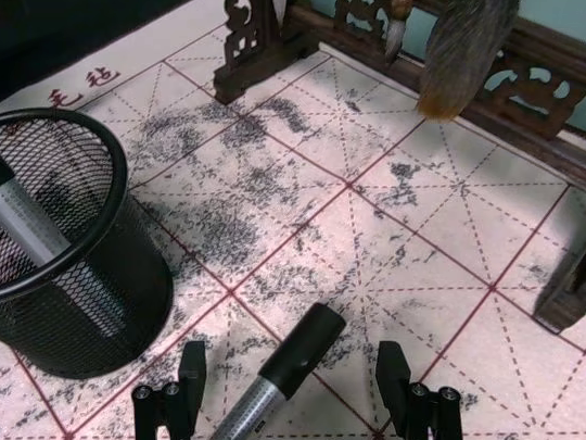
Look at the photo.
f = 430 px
Prompt: Which one is less deep in the scene, pixel <307, 15> or pixel <191, 367>?
Response: pixel <191, 367>

Prompt: Distance from pixel <91, 379> to pixel <360, 277>?
Response: ~14.7 centimeters

Prompt: Is pixel <259, 221> at less than 20 centimeters from the camera?
Response: no

Prompt: How far off is pixel <537, 323> from pixel <259, 221>?
Response: ~15.8 centimeters

Prompt: For this image, determine the depth of pixel <91, 379>.
Response: ~20.2 centimeters

Prompt: Estimate the distance from the camera to pixel <537, 323>.
Response: ~22.1 centimeters

Prompt: I want to know how far pixel <357, 231> is from pixel <307, 15>.
Response: ~14.3 centimeters

